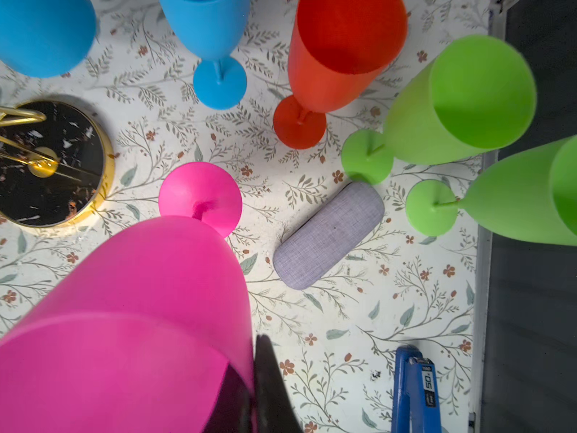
Measured from the camera, the point at x=312, y=356 is 33.4 cm away.
Measured from the camera, the point at x=56, y=224 is 26.0 cm away.
Measured from the camera, the point at x=60, y=51 is 15.0 cm away.
Measured from the camera, the point at x=220, y=22 is 18.4 cm away.
Measured from the camera, the point at x=321, y=150 is 35.0 cm away.
Measured from the camera, the point at x=424, y=285 is 36.9 cm away.
In camera coordinates, the point at x=20, y=76 has a depth of 27.4 cm.
A string stretched from the point at x=424, y=285 to the point at x=20, y=76 would measure 61.5 cm.
